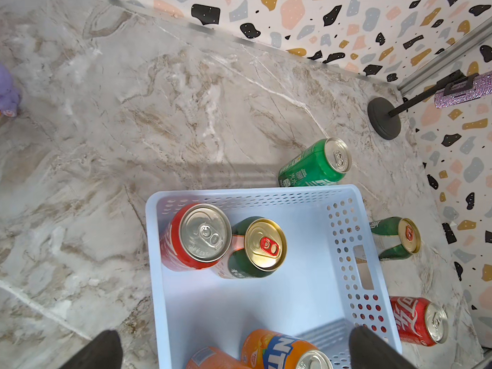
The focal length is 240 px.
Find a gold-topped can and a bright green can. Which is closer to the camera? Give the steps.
Gold-topped can: pixel (258, 249), depth ≈ 25.2 cm
Bright green can: pixel (321, 165), depth ≈ 34.0 cm
Compare the depths: 25.2 < 34.0
Closer to the camera: gold-topped can
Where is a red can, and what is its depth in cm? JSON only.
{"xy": [420, 315], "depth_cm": 34.7}
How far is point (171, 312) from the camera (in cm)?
30.3
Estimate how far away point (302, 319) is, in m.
0.384
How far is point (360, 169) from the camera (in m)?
0.546
